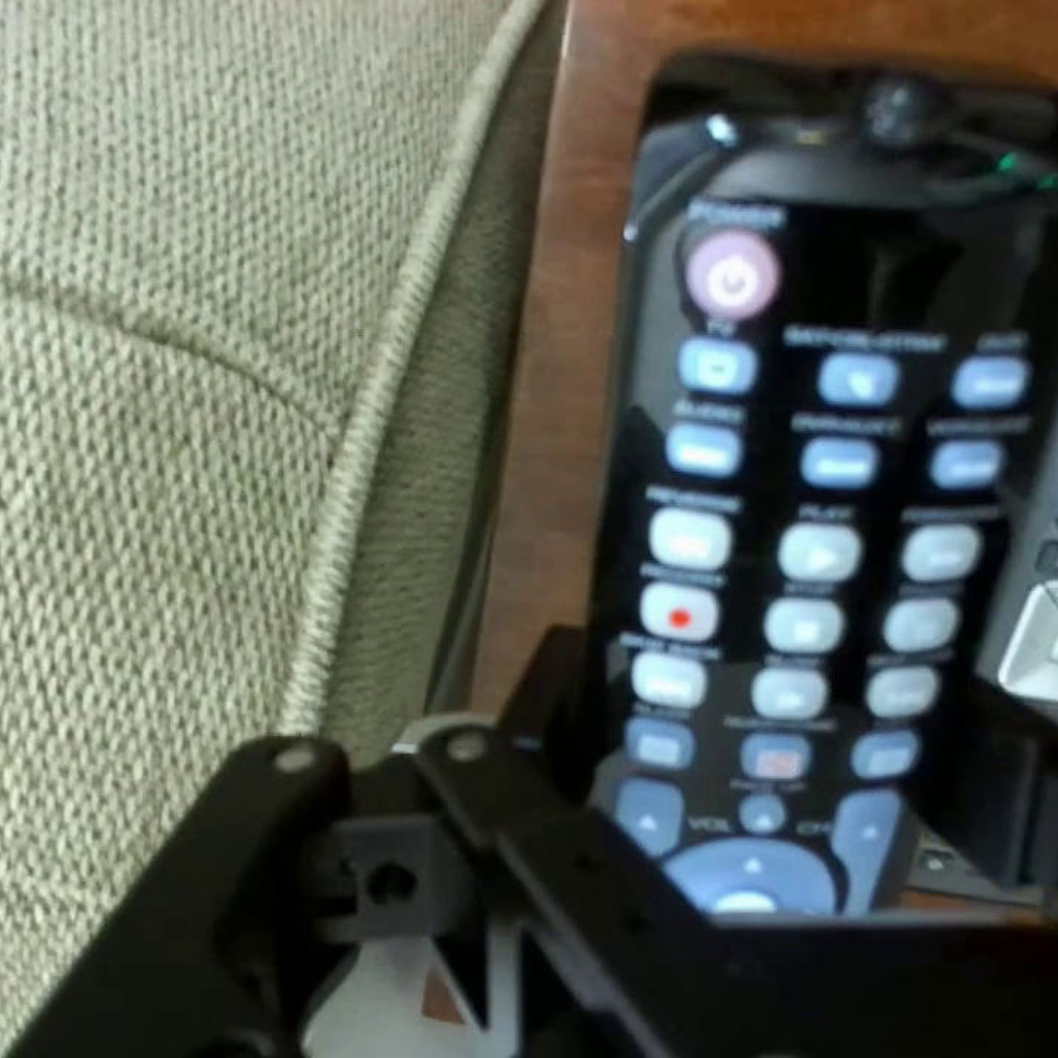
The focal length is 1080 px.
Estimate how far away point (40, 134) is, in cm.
19.6
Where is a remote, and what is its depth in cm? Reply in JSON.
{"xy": [867, 229], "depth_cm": 10.8}
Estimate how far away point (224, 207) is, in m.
0.208
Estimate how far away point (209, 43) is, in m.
0.221
